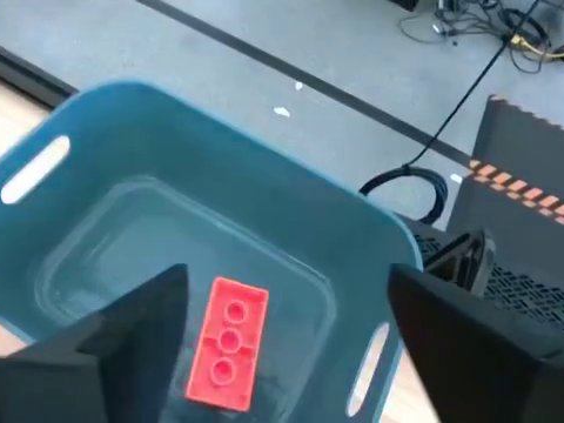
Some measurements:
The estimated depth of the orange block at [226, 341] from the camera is 0.19 m.
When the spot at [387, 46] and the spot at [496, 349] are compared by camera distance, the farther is the spot at [387, 46].
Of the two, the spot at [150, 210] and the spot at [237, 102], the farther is the spot at [237, 102].
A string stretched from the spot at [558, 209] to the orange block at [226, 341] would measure 1.61 m.
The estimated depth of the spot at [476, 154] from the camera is 1.49 m.
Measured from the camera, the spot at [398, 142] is 1.45 m away.
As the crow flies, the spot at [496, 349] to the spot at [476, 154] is 1.60 m.
